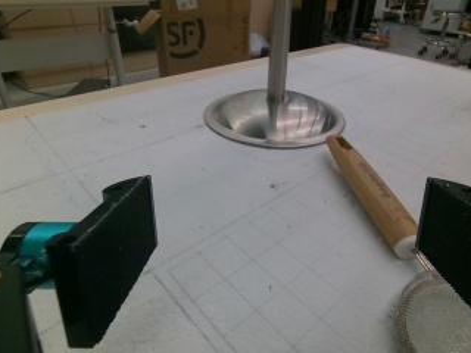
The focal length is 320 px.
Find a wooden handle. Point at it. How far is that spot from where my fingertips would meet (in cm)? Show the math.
Where the fingertips would meet: at (281, 197), depth ≈ 11.4 cm
Wooden handle: at (396, 224), depth ≈ 18.6 cm
Forward = object depth - fingertip depth = 18.6 - 11.4 = 7.2 cm
Right of the fingertips ≈ 7.3 cm
Down from the fingertips ≈ 2.1 cm
Straight-line distance = sqrt(forward^2 + right^2 + down^2) = sqrt(7.2^2 + 7.3^2 + 2.1^2) = 10.5 cm
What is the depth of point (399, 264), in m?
0.182
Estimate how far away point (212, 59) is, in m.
1.960
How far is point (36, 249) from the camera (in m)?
0.070
